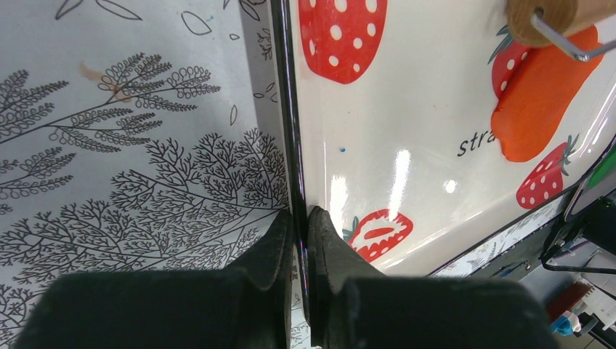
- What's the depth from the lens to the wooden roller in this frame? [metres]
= 0.135
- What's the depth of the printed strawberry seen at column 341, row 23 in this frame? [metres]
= 0.115
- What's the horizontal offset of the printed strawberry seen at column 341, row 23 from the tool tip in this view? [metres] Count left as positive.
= -0.014
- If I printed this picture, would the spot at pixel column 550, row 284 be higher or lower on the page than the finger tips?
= lower
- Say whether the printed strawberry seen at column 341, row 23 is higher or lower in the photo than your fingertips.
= higher
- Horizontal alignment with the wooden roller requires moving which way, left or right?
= right
